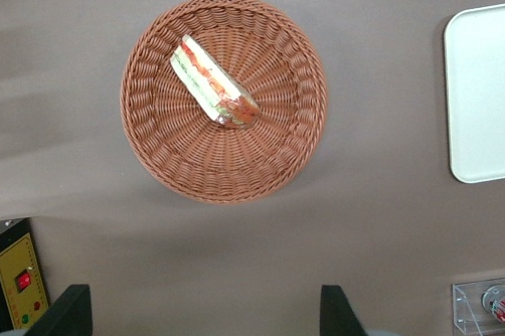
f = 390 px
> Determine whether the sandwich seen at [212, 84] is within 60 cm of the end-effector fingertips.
Yep
